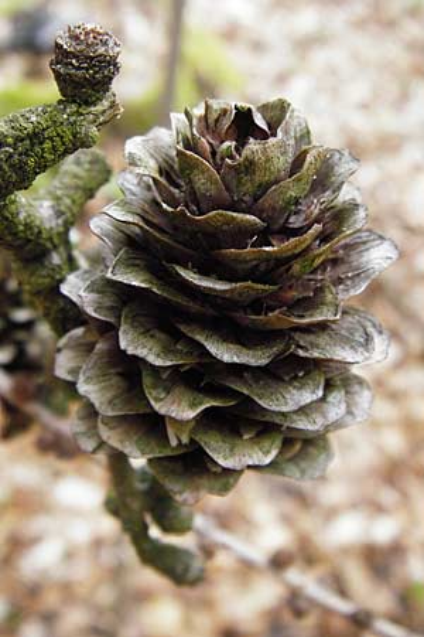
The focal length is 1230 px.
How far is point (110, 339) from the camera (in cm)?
7.9
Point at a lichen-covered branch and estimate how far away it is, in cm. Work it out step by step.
Pixel: (164, 514)
Opposite edges: (110, 456), (191, 583)
Span in pixels = sqrt((191 - 110)^2 + (583 - 456)^2) = 151 px
Real span ≈ 1.1 cm
Distance = focal length * real span / span in pixels = 1230 * 1.1 / 151 = 9.0 cm
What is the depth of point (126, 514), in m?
0.09
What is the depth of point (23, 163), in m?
0.07
